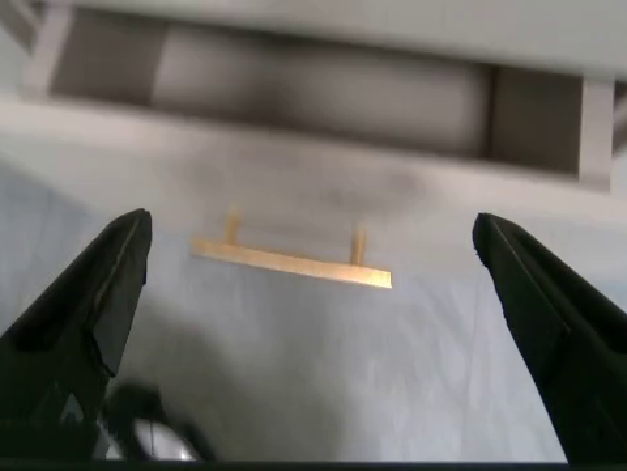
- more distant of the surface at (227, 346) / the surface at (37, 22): the surface at (227, 346)
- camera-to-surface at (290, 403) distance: 0.652 metres
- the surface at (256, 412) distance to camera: 0.650 metres
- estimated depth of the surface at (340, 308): 0.662 metres
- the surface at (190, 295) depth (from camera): 0.665 metres
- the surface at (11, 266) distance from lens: 0.679 metres
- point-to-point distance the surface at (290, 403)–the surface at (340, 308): 0.165 metres
